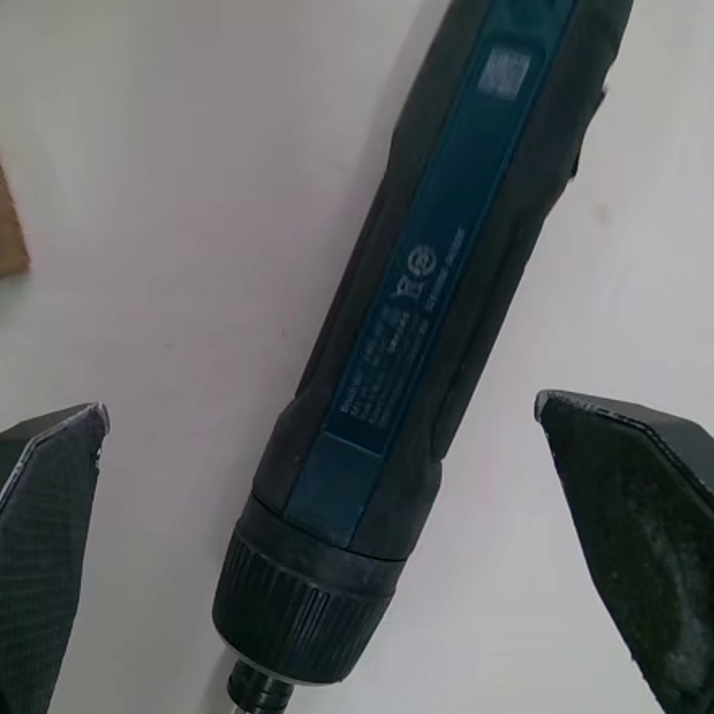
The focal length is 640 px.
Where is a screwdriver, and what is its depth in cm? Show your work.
Position in the image: (504, 97)
Edge pixels: (321, 331), (470, 395)
Size in pixels = √((470 - 321)² + (395 - 331)²) = 162 px
True size ≈ 3.2 cm
Distance = focal length × true size / size in pixels = 640 × 3.2 / 162 = 12.6 cm
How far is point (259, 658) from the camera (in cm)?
12.4
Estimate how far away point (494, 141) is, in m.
0.119
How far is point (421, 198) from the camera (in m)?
0.120
